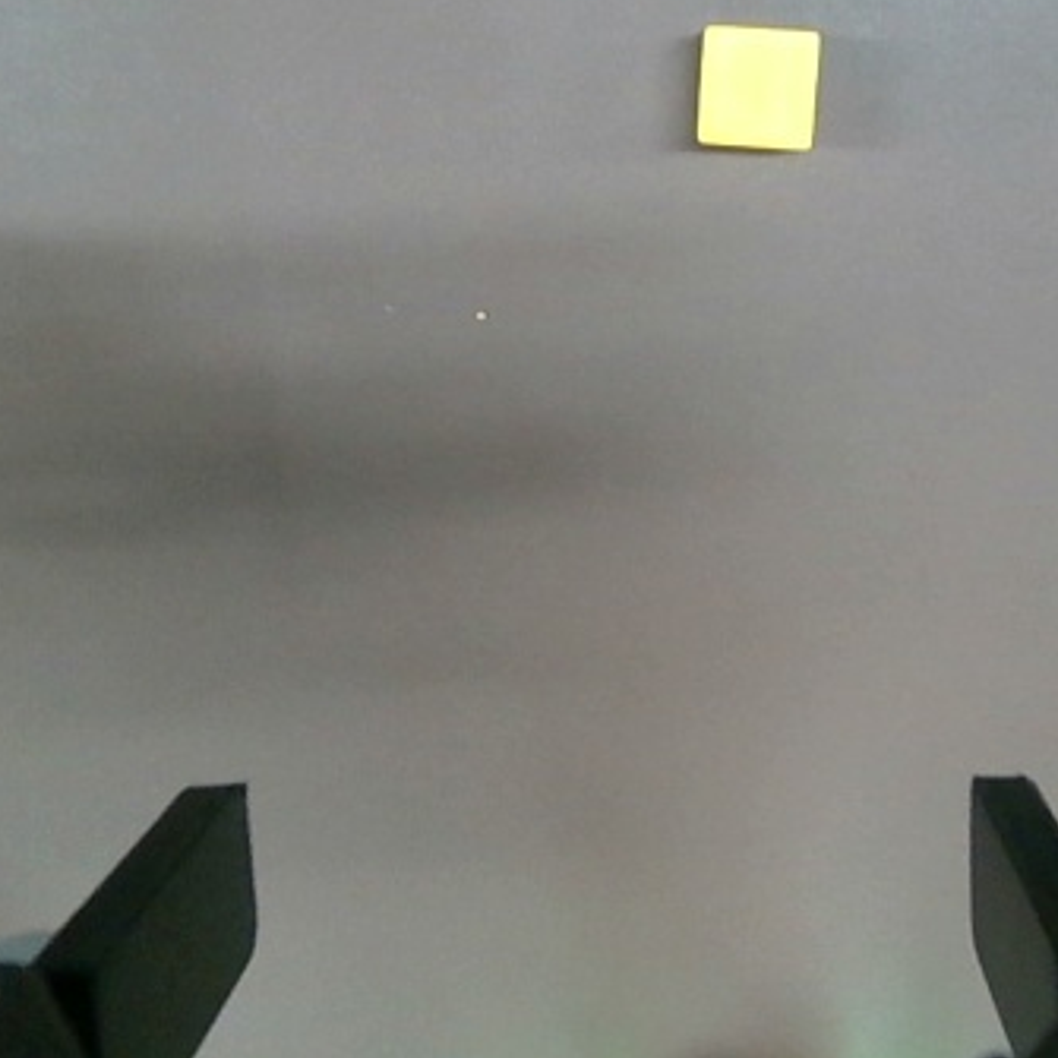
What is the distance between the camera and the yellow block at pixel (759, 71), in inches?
about 21.0 in
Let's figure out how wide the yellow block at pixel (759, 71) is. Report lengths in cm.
about 5.1 cm
